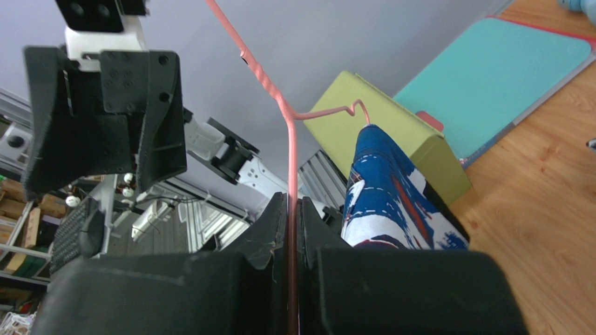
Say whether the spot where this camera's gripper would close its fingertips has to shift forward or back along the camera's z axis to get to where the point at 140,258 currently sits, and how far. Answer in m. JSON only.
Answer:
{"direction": "back", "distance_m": 0.115}

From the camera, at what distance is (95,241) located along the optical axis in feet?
1.94

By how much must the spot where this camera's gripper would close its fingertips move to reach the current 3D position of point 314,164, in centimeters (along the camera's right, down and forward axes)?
(5.9, -2.2, 71.5)

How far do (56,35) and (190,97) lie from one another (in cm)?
24.8

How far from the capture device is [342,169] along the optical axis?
54.4 cm

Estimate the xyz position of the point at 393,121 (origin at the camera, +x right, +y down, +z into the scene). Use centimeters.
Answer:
(16.3, -7.5, 49.4)

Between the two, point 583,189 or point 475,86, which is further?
point 475,86

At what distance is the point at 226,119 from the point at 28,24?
380mm

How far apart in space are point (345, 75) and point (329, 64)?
0.11m

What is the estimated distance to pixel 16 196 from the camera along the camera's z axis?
3540 millimetres

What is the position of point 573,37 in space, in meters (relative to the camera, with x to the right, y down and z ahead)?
(0.511, -0.235, 0.545)

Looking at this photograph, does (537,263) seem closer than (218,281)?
No

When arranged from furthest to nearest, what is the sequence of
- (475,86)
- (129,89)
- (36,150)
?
(475,86) → (129,89) → (36,150)

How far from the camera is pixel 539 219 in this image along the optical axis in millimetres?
471

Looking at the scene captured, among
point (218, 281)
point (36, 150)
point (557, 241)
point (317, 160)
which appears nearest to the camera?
point (218, 281)

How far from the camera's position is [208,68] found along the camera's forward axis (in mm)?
640

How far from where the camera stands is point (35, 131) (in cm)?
19.4

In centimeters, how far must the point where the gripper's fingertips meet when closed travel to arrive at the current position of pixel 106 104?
18.6

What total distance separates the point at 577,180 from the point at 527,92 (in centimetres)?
18.4

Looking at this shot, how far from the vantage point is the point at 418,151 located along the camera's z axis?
0.45 meters

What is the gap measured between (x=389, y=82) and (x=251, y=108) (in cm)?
37.8

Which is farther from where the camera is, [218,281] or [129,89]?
[129,89]

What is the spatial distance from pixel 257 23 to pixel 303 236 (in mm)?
616

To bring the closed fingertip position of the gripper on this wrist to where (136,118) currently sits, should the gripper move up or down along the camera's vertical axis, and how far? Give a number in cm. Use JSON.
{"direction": "up", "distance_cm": 5.8}

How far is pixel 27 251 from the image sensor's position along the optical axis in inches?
129.91

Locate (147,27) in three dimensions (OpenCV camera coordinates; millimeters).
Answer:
(-277, -264, 563)

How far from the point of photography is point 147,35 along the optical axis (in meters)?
0.57
